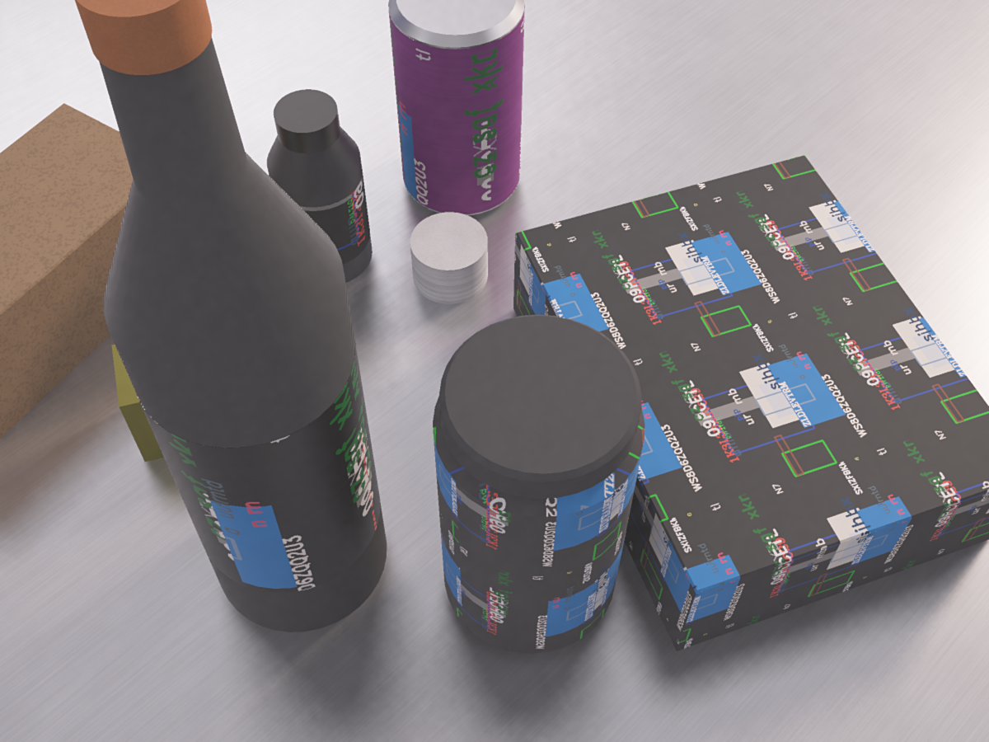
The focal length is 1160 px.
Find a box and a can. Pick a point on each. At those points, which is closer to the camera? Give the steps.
Box: pixel (768, 395), depth ≈ 49.9 cm
Can: pixel (459, 100), depth ≈ 56.8 cm
Compare the depths: 49.9 < 56.8
Closer to the camera: box
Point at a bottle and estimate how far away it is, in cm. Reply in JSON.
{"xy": [322, 173], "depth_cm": 55.1}
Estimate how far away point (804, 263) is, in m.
0.543
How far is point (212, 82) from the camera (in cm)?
29.6
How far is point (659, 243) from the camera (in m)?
0.550
